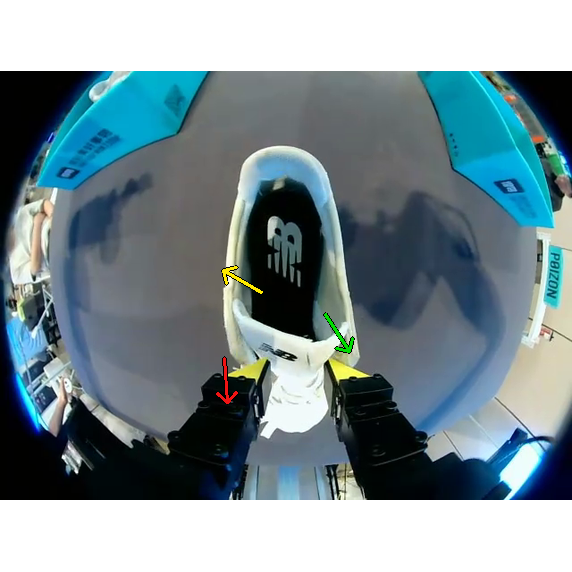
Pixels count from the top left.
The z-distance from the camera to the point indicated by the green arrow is 11.2 cm.
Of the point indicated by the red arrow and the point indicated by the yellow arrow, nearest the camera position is the point indicated by the red arrow.
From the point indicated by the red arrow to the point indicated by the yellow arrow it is 15.2 cm.
